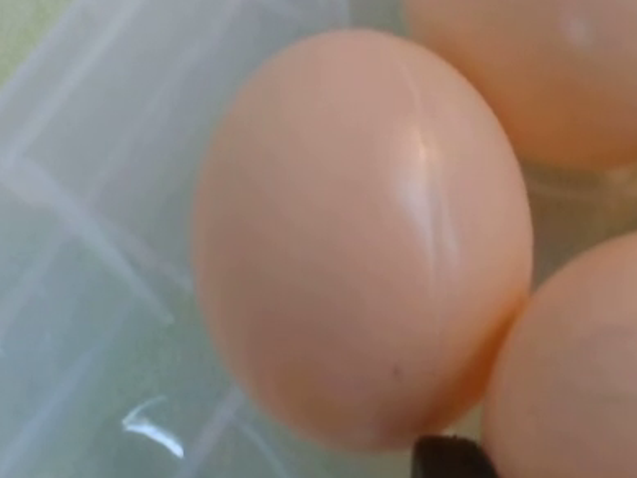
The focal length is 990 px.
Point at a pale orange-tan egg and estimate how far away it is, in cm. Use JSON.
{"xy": [362, 233], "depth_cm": 10.7}
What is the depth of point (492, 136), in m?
0.115
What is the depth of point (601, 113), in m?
0.120
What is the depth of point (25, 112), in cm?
17.1
